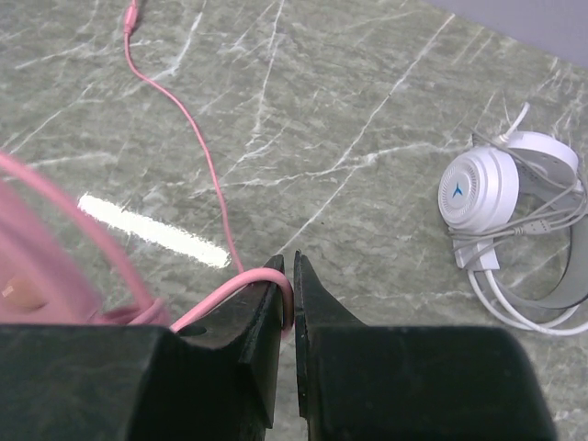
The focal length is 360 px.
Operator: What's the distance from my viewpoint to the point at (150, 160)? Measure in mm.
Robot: 406 millimetres
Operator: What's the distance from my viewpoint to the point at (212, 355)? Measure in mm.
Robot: 54 millimetres
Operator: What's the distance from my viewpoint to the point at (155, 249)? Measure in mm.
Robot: 380 millimetres
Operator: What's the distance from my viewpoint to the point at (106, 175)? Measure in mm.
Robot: 395 millimetres
